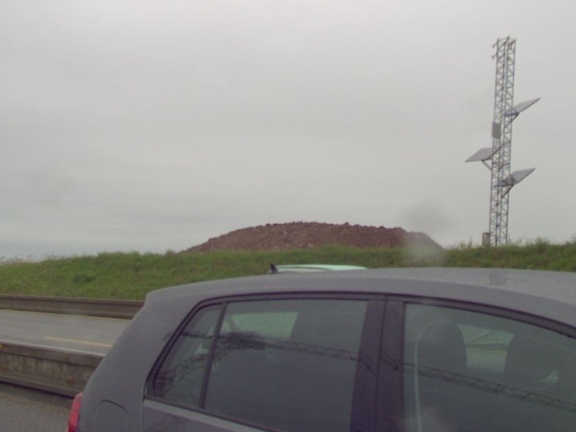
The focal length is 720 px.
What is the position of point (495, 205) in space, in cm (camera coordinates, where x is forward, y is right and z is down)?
(3421, 991, -45)

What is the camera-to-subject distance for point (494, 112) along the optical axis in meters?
34.5

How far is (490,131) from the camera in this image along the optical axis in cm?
3454

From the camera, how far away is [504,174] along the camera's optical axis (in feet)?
112

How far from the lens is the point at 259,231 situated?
4661cm

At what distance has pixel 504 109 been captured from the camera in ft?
112

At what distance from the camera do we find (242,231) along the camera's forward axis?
48.7m

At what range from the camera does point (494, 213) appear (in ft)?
112

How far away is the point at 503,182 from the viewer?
33534mm

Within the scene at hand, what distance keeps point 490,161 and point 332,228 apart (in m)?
11.8

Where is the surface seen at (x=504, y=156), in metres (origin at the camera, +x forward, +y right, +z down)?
(33.89, 10.19, -2.70)

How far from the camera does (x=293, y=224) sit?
4529 centimetres

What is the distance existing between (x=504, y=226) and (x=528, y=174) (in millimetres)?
2548

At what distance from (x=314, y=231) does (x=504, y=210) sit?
41.0 ft

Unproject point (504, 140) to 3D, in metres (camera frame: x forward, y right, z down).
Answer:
(34.30, 10.34, -3.47)

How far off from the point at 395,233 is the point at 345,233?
3.67m
